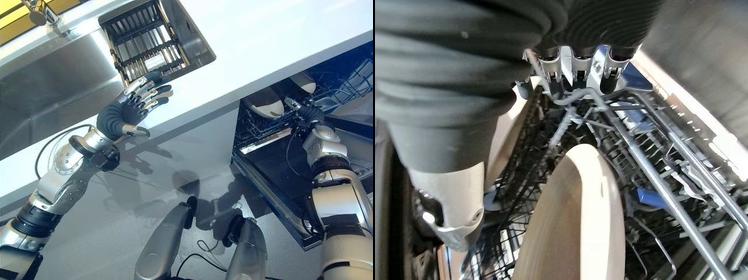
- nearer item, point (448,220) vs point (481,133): Point (481,133).
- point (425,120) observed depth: 57 mm.
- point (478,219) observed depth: 126 mm.
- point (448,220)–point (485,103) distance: 82 mm.
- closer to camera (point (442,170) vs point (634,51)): Point (442,170).
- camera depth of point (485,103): 61 mm.
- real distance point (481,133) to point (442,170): 24 mm.
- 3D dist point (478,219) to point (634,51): 140 mm.
